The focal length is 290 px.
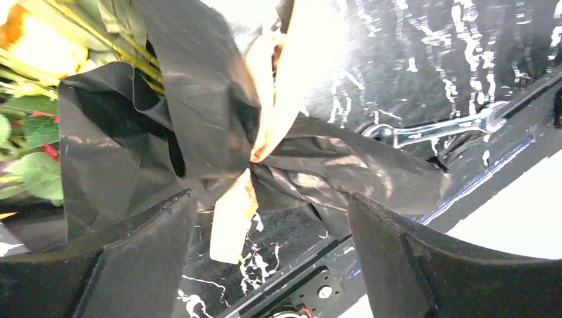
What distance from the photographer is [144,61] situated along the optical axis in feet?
0.576

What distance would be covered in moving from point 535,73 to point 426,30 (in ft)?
0.679

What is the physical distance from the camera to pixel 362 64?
0.281 m

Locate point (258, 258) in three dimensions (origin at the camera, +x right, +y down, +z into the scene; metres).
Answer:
(-0.020, 0.112, 0.334)

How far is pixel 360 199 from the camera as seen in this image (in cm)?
13.2

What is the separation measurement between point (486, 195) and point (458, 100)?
191mm

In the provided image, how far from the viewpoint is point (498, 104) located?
370 mm

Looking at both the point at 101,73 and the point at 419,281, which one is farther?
the point at 101,73

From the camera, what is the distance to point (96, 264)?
6.7 centimetres

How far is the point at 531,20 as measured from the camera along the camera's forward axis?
334 millimetres

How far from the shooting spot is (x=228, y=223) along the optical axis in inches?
10.23

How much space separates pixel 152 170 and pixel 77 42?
3.33 inches

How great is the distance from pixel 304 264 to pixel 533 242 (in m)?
0.516

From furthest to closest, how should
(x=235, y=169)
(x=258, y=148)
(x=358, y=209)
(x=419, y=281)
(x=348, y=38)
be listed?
(x=348, y=38) → (x=258, y=148) → (x=235, y=169) → (x=358, y=209) → (x=419, y=281)

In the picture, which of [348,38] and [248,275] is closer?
[348,38]

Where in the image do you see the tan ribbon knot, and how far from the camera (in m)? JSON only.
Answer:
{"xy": [255, 155], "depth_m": 0.223}

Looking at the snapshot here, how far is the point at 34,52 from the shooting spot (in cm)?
15.7

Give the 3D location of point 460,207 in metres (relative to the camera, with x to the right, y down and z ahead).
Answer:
(0.280, 0.070, 0.431)
